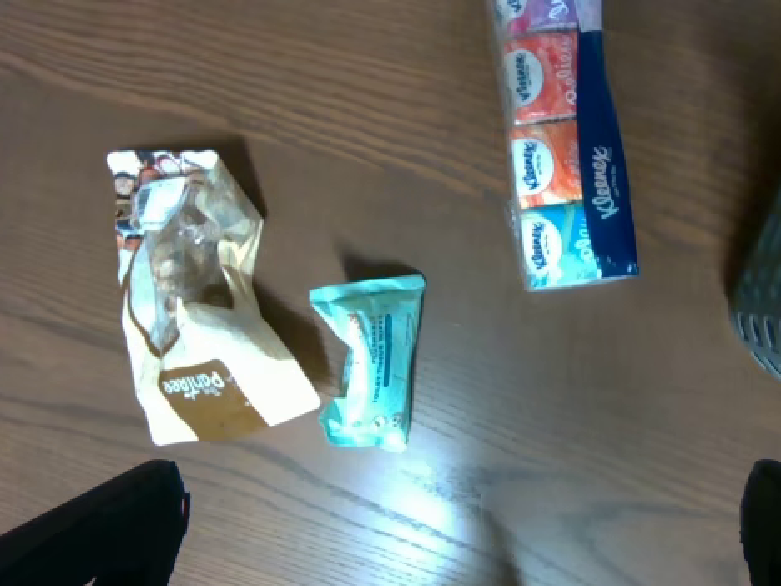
[request] quick check: the small teal soft packet @ [367, 309] to the left of gripper? Yes or no?
[reply] yes
[request] Toward the plastic packet @ [573, 219], does the small teal soft packet @ [367, 309] need to move up or down in the image?
[reply] up
[request] Quick question: if the gripper goes left, does it move away from the plastic packet @ [573, 219]? Yes or no?
[reply] yes
[request] To reach the snack bag @ [221, 381], which way would the small teal soft packet @ [367, 309] need to slide across the image, right or left?
[reply] left
[request] On the screen, which way vertically is the plastic packet @ [573, 219] from the snack bag @ [221, 381]? Up or down?
[reply] up
